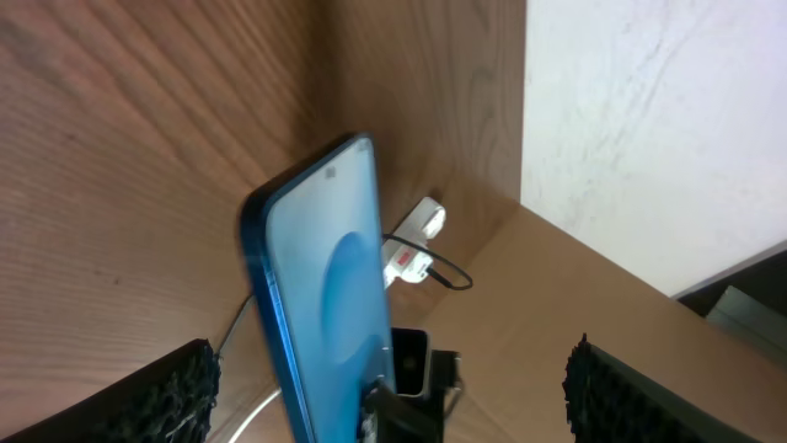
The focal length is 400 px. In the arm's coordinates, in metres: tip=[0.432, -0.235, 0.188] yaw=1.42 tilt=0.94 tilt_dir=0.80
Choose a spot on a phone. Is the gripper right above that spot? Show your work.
Phone: pixel (310, 215)
Going straight down, the gripper lands at: (61, 54)
Error right in the image ≈ 0.015 m
Error up in the image ≈ 0.002 m
Image right, in the arm's axes = (cos(yaw), sin(yaw)) = (cos(1.42), sin(1.42)) = (0.150, 0.989)
Image up, in the arm's axes = (-sin(yaw), cos(yaw)) = (-0.989, 0.150)
Move = error right · image right + error up · image up = 0.015 · (0.150, 0.989) + 0.002 · (-0.989, 0.150) = (0.000, 0.015) m
Goal = tip + move = (0.432, -0.235) + (0.000, 0.015) = (0.432, -0.220) m
Length of the move = √(0.000² + 0.015²) = 0.015 m
Lined up (within 0.02 m)? 0.015 < 0.02, so yes
